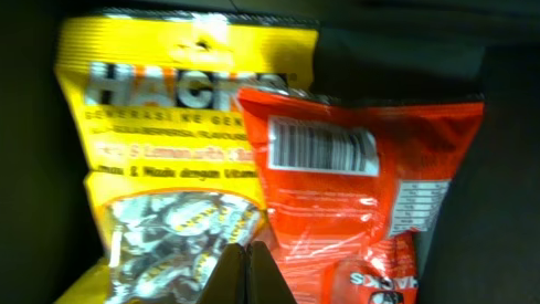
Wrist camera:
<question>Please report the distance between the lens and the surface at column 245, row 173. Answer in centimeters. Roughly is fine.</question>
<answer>It's roughly 16 cm from the lens.</answer>
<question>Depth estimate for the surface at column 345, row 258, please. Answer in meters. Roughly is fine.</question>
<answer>Its depth is about 0.18 m.</answer>
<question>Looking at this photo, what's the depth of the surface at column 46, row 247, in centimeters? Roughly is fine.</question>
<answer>Roughly 16 cm.</answer>
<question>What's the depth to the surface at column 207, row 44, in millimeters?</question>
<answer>Somewhere near 159 mm.</answer>
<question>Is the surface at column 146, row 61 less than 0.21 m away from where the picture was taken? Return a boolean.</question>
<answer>True</answer>
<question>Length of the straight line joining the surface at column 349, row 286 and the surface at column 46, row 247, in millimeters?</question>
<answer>Straight line: 150 mm.</answer>
